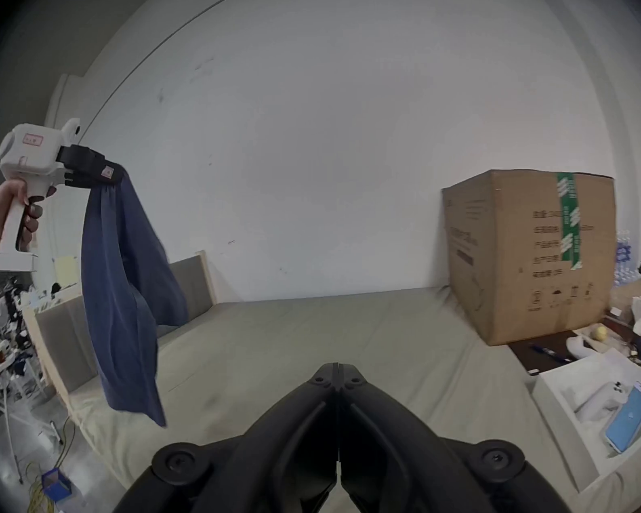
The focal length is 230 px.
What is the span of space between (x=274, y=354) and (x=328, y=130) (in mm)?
1106

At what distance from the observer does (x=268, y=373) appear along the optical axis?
622 mm

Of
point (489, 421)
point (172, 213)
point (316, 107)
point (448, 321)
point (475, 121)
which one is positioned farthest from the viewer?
point (172, 213)

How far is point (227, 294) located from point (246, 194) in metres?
0.68

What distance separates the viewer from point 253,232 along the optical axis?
136.0 centimetres

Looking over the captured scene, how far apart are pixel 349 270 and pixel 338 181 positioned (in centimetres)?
48.0

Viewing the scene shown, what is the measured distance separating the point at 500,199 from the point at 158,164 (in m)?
2.17

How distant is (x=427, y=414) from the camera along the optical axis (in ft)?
1.19

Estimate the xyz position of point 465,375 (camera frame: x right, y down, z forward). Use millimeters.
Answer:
(352, 290, 436)

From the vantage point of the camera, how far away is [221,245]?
1.45 metres

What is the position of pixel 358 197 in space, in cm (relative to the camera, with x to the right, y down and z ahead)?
(19.3, -30.4, 114.9)

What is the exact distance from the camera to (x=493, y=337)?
0.51 metres

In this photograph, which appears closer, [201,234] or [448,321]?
[448,321]

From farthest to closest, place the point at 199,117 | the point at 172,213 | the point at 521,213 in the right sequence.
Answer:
1. the point at 172,213
2. the point at 199,117
3. the point at 521,213

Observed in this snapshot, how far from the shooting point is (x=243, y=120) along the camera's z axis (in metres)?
1.25

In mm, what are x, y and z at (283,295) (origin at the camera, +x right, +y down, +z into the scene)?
(-226, 239, 1379)

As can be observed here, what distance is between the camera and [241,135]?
127.3 cm

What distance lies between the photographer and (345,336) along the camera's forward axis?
783mm

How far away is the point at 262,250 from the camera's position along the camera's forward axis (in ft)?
4.47

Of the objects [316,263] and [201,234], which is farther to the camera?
[201,234]

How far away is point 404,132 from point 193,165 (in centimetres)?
138.4

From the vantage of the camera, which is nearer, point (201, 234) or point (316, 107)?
point (316, 107)

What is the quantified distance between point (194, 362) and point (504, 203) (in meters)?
1.11
